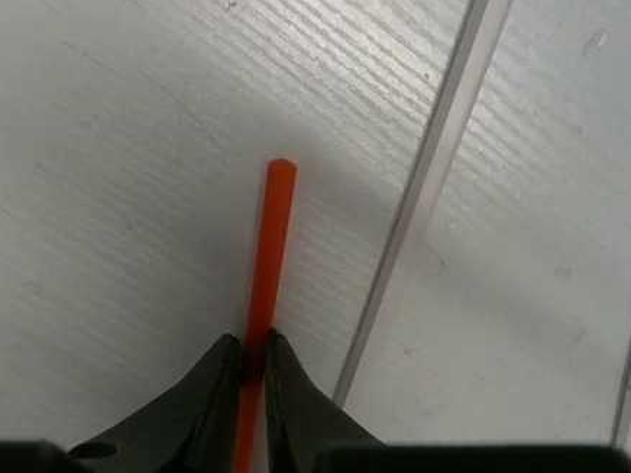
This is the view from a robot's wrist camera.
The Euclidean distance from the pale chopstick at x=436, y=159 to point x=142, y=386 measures 96 millimeters.
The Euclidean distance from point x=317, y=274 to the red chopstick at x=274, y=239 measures 14 millimeters.
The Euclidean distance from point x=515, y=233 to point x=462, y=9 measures 54 millimeters.
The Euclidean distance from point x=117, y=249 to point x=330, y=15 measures 75 millimeters.
